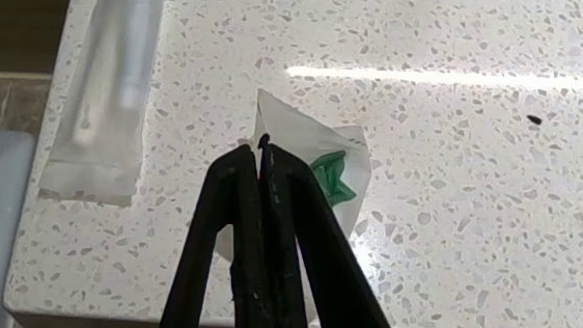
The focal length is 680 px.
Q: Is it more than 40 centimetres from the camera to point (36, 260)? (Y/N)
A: N
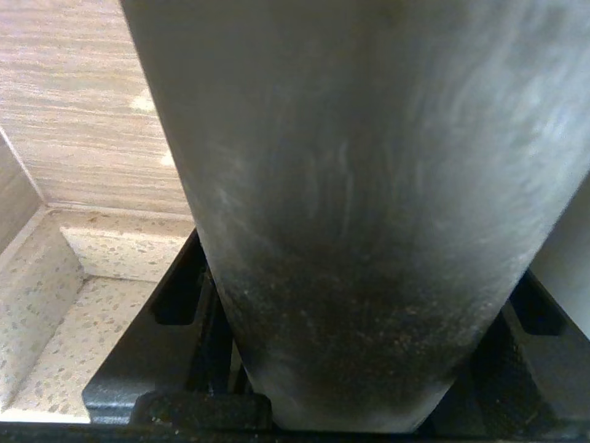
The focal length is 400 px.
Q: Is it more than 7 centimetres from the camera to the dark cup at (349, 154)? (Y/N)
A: N
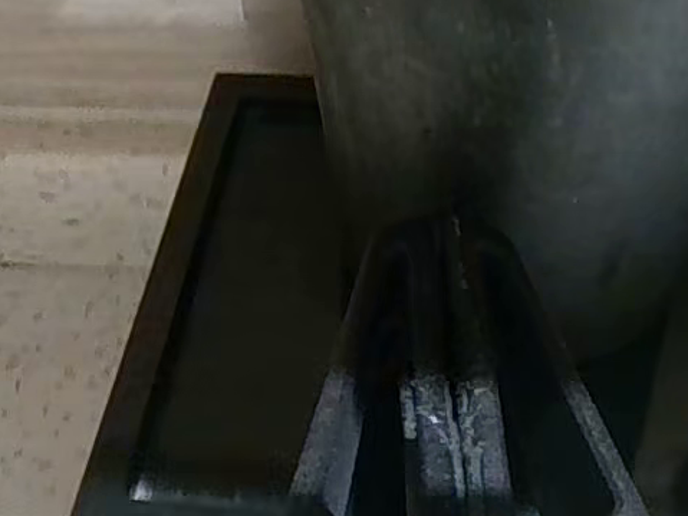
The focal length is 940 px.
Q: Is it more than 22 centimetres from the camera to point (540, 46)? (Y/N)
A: N
